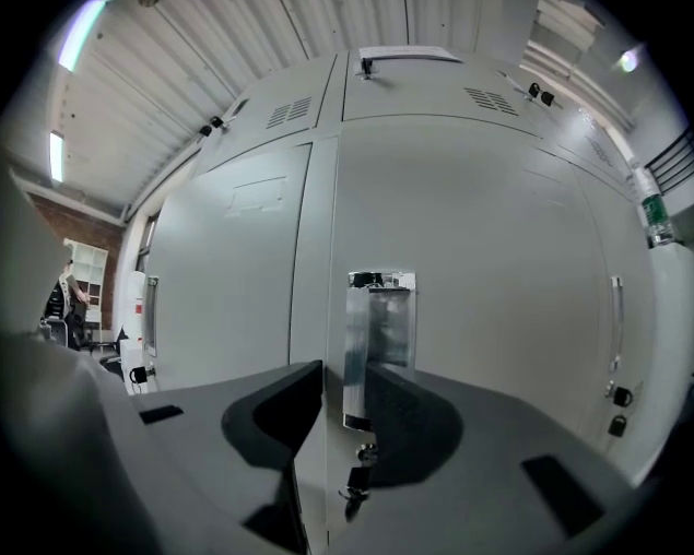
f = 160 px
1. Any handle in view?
yes
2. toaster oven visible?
no
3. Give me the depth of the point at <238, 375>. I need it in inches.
4.4
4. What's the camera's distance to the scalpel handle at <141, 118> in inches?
not in the image
